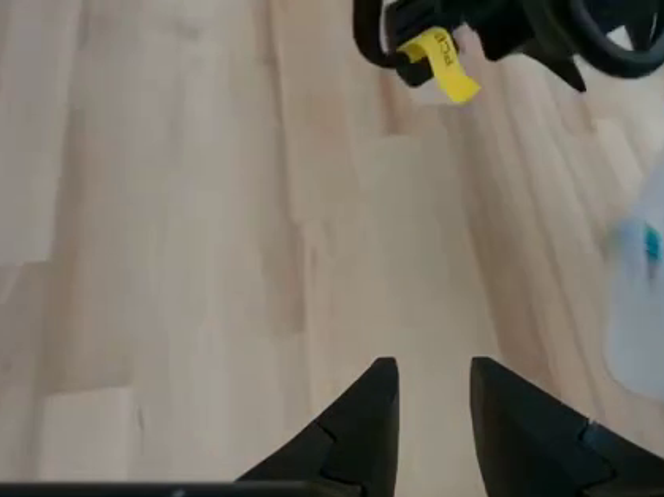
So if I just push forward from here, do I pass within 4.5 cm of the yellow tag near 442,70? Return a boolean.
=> False
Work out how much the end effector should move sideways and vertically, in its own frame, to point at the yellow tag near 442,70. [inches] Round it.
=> 1 in to the right, 3 in up
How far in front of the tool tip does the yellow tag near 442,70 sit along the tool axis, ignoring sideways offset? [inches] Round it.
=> About 7 in
